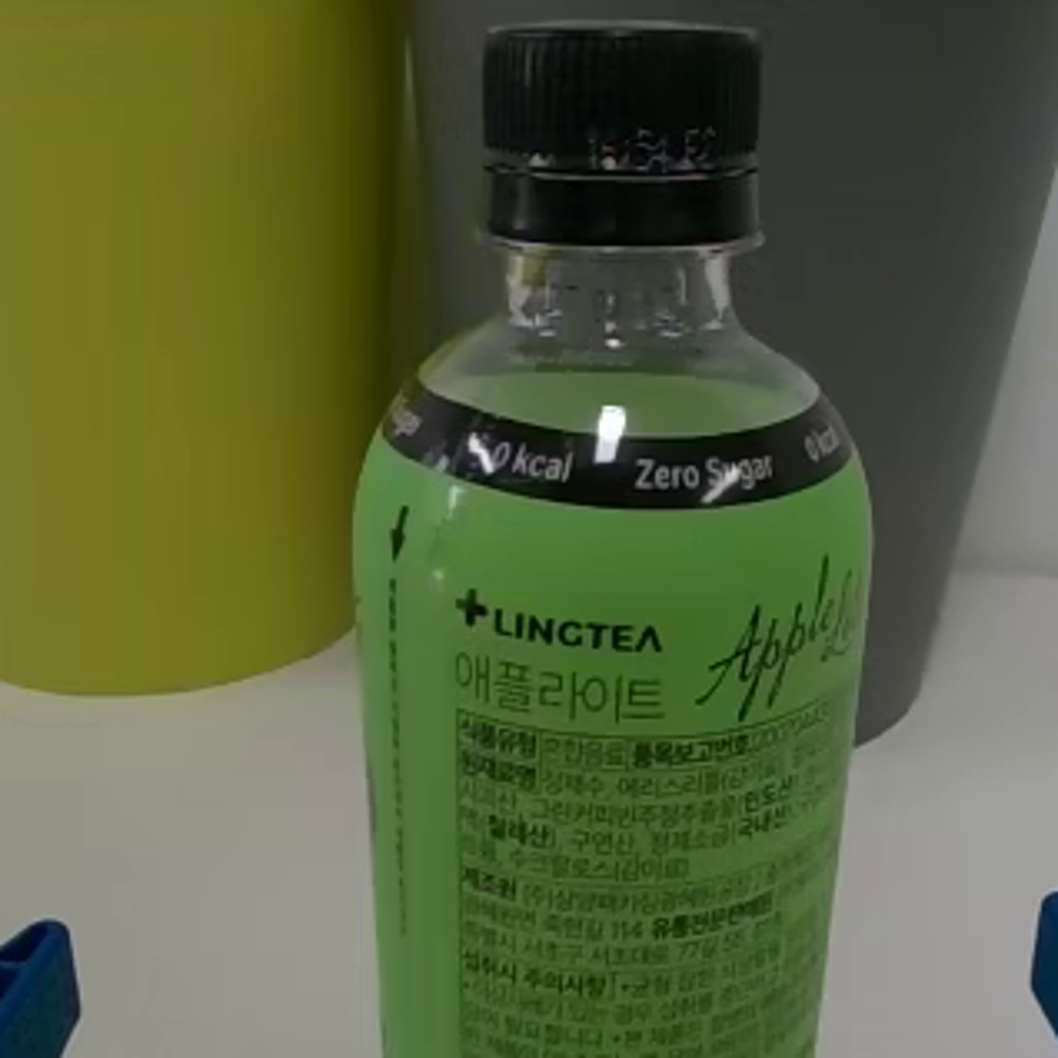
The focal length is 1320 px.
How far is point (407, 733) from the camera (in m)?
0.148
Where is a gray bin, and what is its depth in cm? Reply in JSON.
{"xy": [913, 118], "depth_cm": 30.6}
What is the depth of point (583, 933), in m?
0.148
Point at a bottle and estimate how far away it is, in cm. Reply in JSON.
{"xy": [610, 600], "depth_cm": 13.2}
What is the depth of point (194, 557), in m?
0.413
